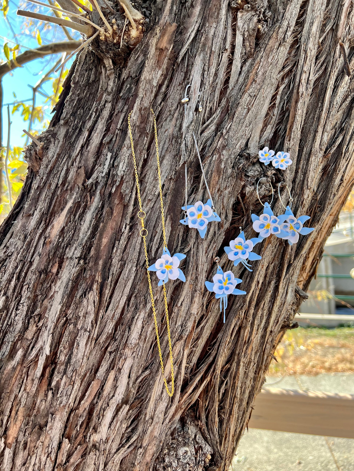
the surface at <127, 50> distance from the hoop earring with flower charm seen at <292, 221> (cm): 18.3
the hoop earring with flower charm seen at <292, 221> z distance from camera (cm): 34.7
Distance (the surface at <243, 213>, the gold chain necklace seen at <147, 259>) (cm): 8.2
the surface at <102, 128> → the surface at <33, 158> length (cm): 6.0
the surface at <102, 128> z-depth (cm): 36.1
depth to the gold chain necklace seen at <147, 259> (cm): 33.6
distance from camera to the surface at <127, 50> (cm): 35.9
